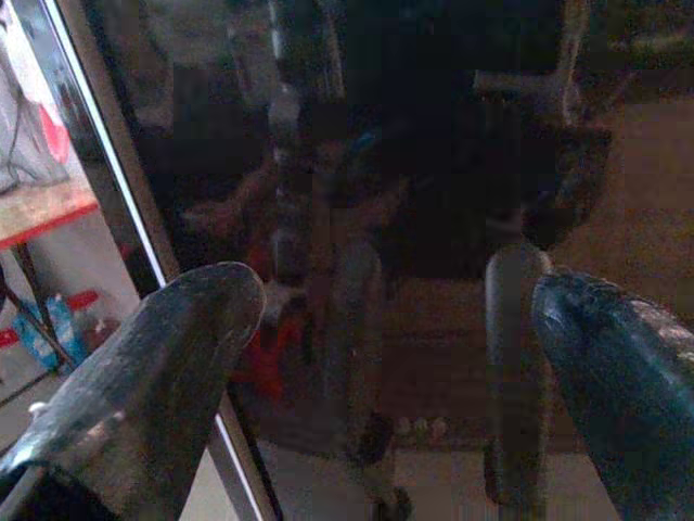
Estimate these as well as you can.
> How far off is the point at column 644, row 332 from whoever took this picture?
Looks like 0.068 m.
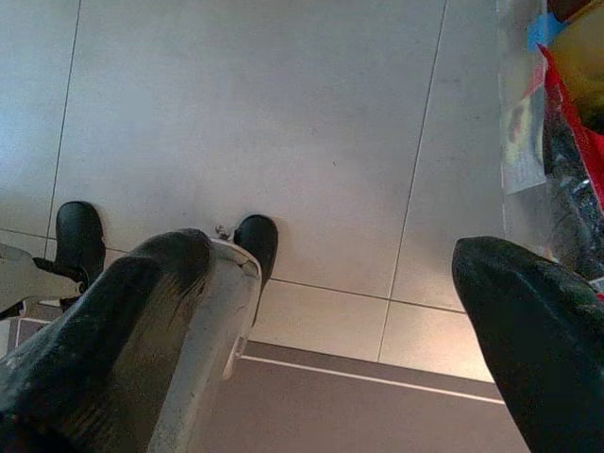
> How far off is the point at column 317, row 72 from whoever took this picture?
Looks like 0.611 m.
